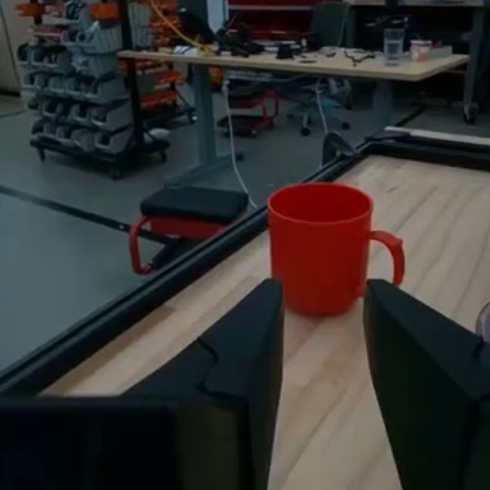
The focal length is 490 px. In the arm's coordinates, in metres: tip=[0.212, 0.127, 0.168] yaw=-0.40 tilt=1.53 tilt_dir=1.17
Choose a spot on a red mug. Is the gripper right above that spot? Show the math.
Red mug: at (310, 238)
Spot straight below the gripper: below the image
Offset right in the image: about 0.004 m
Offset up in the image: about 0.235 m
Image right, in the arm's axes = (cos(yaw), sin(yaw)) = (cos(-0.40), sin(-0.40)) = (0.921, -0.389)
Image up, in the arm's axes = (-sin(yaw), cos(yaw)) = (0.389, 0.921)
Move = offset right * image right + offset up * image up = 0.004 * (0.921, -0.389) + 0.235 * (0.389, 0.921) = (0.095, 0.215) m
Goal = tip + move = (0.212, 0.127) + (0.095, 0.215) = (0.307, 0.342) m
Length of the move = sqrt(0.095^2 + 0.215^2) = 0.235 m
Lined up (within 0.02 m)? 0.235 >= 0.02, so no
